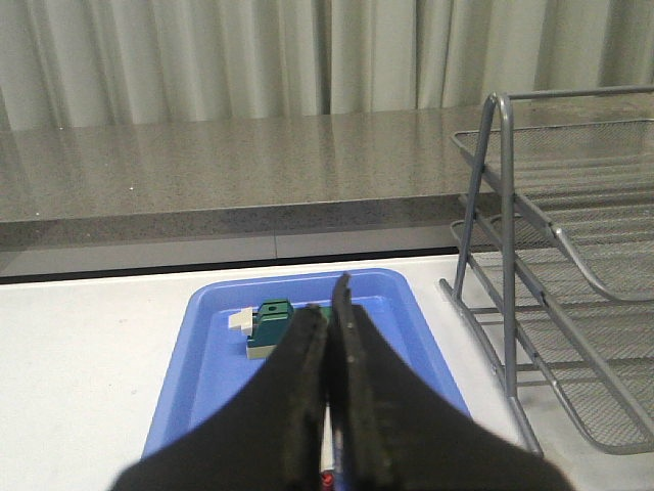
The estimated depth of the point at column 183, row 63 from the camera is 1.180 metres.
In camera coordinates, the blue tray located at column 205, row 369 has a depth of 0.524 metres.
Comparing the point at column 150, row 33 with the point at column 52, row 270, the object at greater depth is the point at column 150, row 33.
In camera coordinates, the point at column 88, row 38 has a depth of 1.172 metres.
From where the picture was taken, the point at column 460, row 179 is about 0.759 metres away.
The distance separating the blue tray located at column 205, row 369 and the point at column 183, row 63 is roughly 0.866 metres.
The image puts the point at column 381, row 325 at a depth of 0.581 metres.
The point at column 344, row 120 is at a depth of 1.190 metres.
